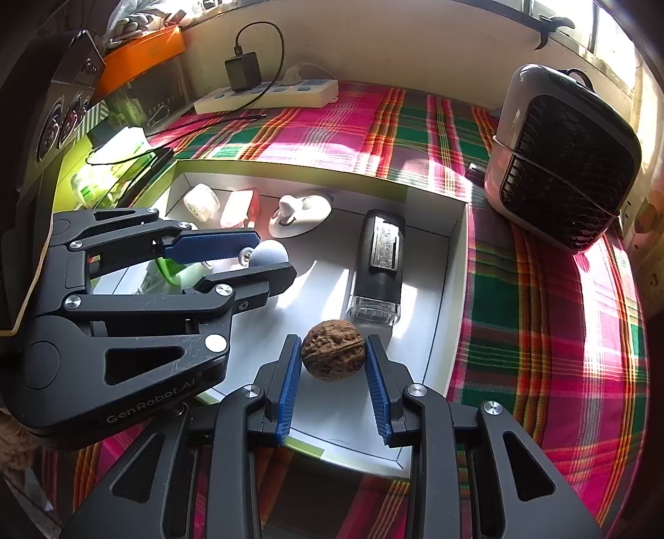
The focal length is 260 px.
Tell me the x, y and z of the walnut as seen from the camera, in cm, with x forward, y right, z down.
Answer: [10.6, 0.1, 3.0]
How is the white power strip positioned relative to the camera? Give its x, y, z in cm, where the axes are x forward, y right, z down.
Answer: [28.0, -2.4, -25.2]
